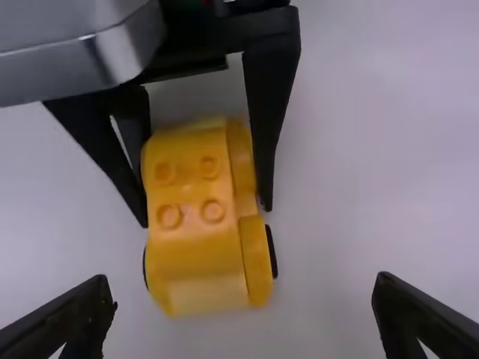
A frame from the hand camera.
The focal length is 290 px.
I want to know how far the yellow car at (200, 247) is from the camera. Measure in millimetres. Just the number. 110
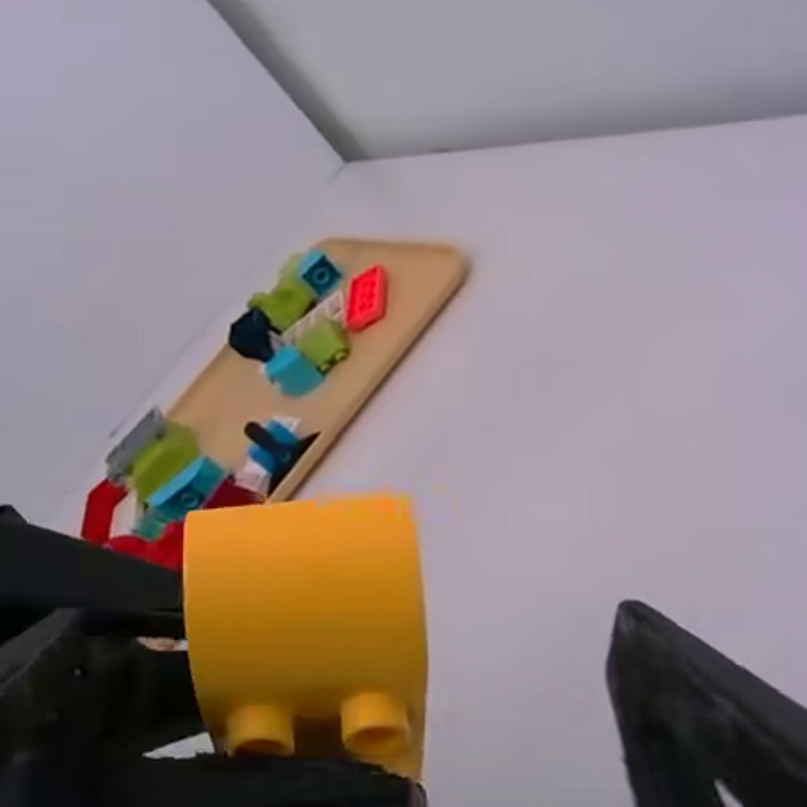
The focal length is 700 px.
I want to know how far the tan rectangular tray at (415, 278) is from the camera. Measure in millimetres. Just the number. 566
